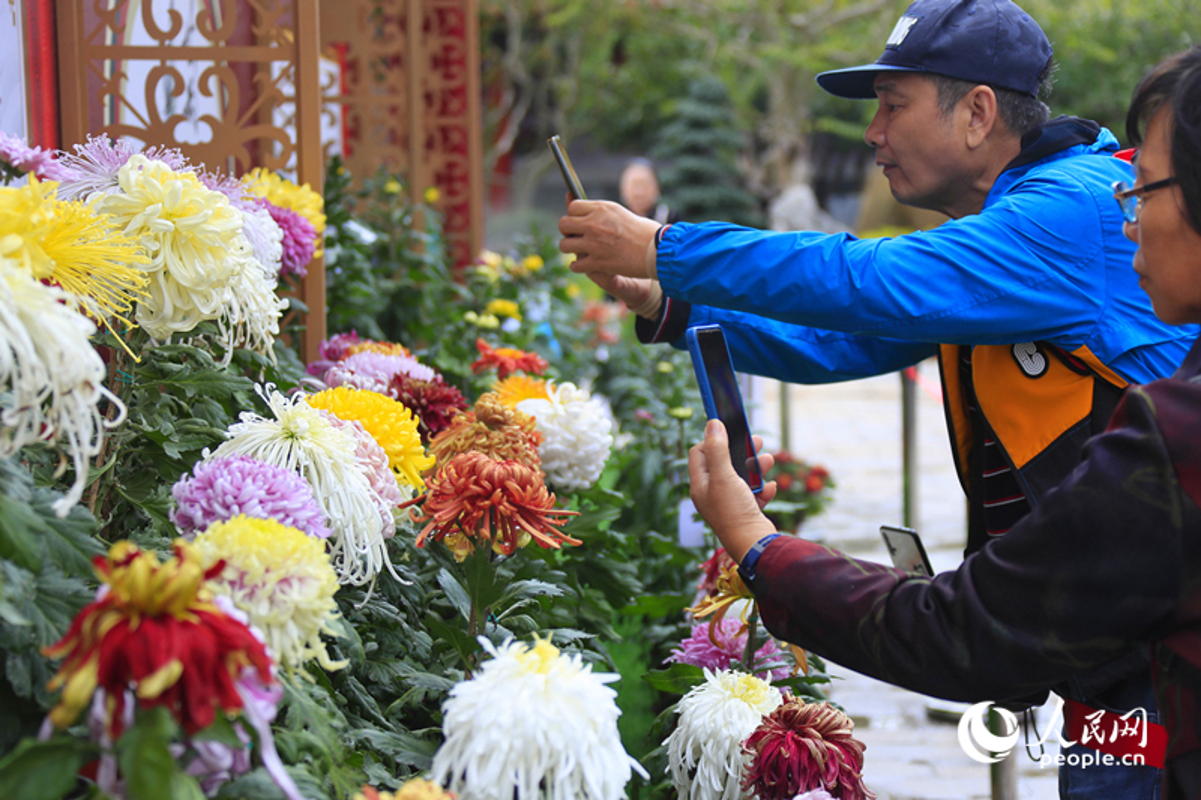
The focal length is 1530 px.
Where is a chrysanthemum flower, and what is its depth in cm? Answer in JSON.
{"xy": [156, 643], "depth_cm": 99.0}
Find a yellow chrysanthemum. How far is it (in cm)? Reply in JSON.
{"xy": [275, 584], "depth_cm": 112.8}
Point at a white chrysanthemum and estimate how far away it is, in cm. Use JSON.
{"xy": [323, 475], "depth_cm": 133.9}
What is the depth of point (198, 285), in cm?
132.9
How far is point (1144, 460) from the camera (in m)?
1.111
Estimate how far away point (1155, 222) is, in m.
1.218
